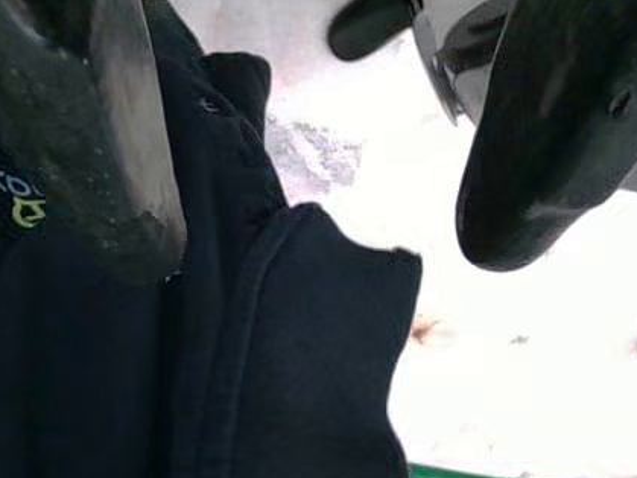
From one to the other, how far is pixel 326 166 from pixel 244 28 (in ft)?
0.65

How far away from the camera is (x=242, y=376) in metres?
0.13

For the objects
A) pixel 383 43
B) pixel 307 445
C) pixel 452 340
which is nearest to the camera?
pixel 307 445

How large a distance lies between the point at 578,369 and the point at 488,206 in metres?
1.04

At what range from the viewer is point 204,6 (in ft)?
2.22

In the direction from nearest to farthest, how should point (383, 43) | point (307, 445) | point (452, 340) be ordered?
point (307, 445)
point (383, 43)
point (452, 340)

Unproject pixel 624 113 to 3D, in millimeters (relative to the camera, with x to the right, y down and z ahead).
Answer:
(32, -13, 66)

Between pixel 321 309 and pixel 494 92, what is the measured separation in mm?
83

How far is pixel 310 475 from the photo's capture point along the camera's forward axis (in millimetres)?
120

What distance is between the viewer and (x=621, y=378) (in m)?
1.05

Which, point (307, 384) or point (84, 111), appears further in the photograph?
point (307, 384)

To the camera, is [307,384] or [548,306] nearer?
[307,384]

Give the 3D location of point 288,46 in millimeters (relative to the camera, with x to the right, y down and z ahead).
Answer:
(-35, -219, 711)

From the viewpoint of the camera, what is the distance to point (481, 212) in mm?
94

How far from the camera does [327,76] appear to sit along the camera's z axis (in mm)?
734

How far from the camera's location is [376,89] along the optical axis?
0.75 metres

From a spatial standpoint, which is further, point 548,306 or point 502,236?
point 548,306

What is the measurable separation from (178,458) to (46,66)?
0.274 feet

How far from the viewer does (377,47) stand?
0.69 m

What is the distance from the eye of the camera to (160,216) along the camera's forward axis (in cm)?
8.6

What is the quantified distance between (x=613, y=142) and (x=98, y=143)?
5.6 cm

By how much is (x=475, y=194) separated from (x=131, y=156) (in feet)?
0.17

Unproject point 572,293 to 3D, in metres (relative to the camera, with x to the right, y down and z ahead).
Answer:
(0.390, 0.084, 0.936)
